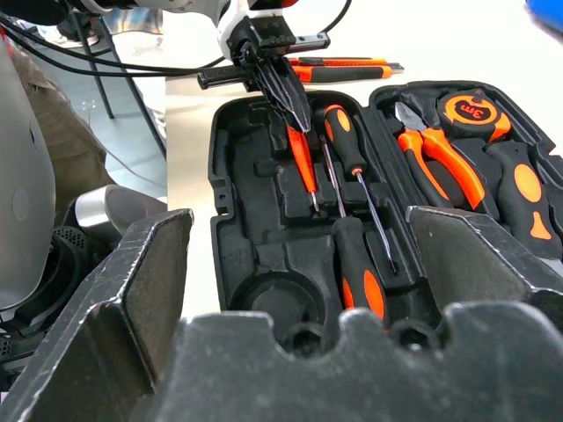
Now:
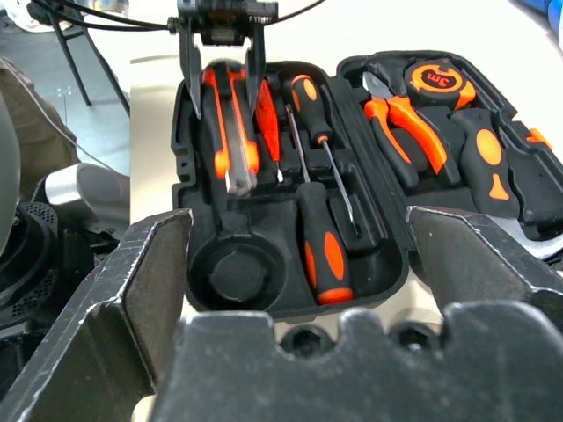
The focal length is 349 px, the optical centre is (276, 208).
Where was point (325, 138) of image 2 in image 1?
[360, 170]
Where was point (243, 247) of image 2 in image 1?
[281, 283]
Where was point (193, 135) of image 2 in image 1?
[229, 165]
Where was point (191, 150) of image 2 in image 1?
[228, 182]
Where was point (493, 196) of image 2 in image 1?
[534, 235]
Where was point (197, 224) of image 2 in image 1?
[235, 258]
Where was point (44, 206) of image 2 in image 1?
[75, 230]
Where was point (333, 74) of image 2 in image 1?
[366, 104]
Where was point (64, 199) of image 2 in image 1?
[93, 221]
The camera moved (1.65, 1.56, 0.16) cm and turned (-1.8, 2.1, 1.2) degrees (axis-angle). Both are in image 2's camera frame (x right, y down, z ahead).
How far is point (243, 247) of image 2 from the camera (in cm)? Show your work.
Same point in image 1: (281, 283)
Lens distortion: small
Corrected for the turn = (281, 283) rotated by (1.8, -2.1, -1.2) degrees = (270, 272)
Shift in x = 270 - 243 = 27 px
Pixels from centre = 270 - 276 = -6 px
Depth = (focal length * move right - pixels from centre * move ahead) / shift = (349 * 1.65 - (-6) * 0.16) / 27 = (575.85 - (-0.96)) / 27 = 576.81 / 27 = 21.4 cm
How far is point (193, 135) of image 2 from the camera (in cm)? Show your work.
Same point in image 1: (229, 165)
Lens distortion: small
Corrected for the turn = (229, 165) rotated by (1.8, -2.1, -1.2) degrees = (215, 155)
Shift in x = 215 - 193 = 22 px
Pixels from centre = 215 - 276 = -61 px
Depth = (focal length * move right - pixels from centre * move ahead) / shift = (349 * 1.65 - (-61) * 0.16) / 22 = (575.85 - (-9.76)) / 22 = 585.61 / 22 = 26.6 cm
